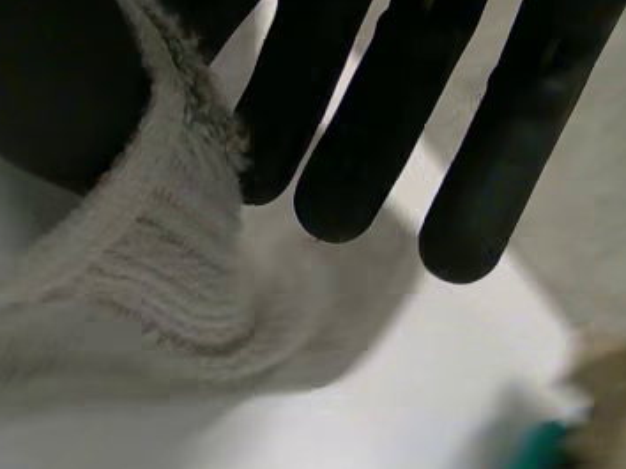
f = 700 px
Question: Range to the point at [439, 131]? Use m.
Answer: 0.660

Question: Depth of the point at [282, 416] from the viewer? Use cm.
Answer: 27.8

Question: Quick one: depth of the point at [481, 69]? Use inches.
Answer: 25.0

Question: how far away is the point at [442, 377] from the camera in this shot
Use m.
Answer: 0.400

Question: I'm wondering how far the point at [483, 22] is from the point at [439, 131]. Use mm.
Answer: 101

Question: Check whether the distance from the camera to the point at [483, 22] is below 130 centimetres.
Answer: Yep.

